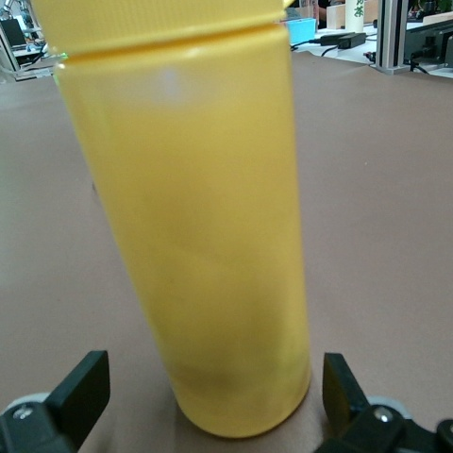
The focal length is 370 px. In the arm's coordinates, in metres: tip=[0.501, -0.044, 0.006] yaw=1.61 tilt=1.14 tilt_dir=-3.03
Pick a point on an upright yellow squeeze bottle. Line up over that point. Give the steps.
Upright yellow squeeze bottle: pixel (194, 236)
Going straight down, the gripper lands at: (224, 377)
Error right in the picture ~ 0.010 m (measured parallel to the ground, though from here the point appears left of the landing spot)
Error up in the picture ~ -0.025 m (measured parallel to the ground, though from here the point appears above the landing spot)
Picture right, in the arm's axes = (cos(yaw), sin(yaw)) = (cos(1.61), sin(1.61)) = (-0.039, 0.999)
Picture up, in the arm's axes = (-sin(yaw), cos(yaw)) = (-0.999, -0.039)
Move = error right * picture right + error up * picture up = 0.010 * (-0.039, 0.999) + (-0.025) * (-0.999, -0.039) = (0.025, 0.011) m
New position = tip + move = (0.501, -0.044) + (0.025, 0.011) = (0.526, -0.033) m
Length of the move = sqrt(0.025**2 + 0.011**2) = 0.027 m
Lined up before the move (within 0.02 m)? 0.027 >= 0.02, so no
